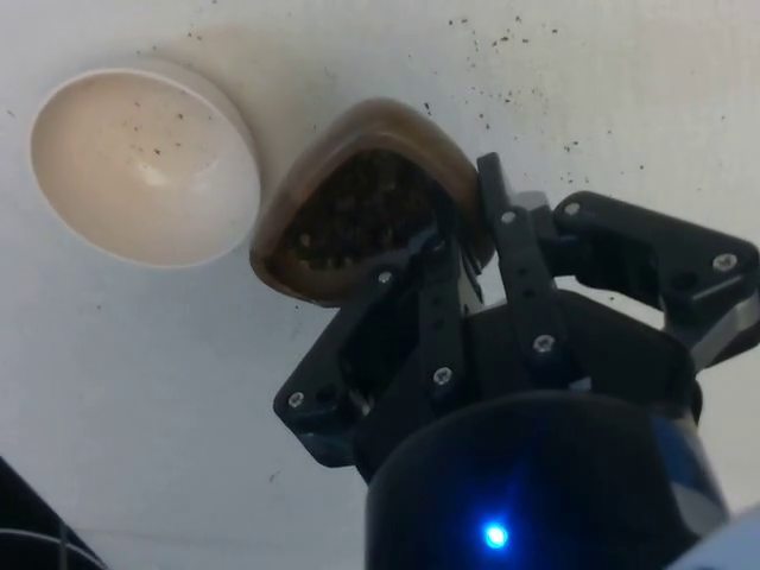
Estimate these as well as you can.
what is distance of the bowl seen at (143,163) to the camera around 0.434 metres
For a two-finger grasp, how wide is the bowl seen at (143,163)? around 0.119 metres
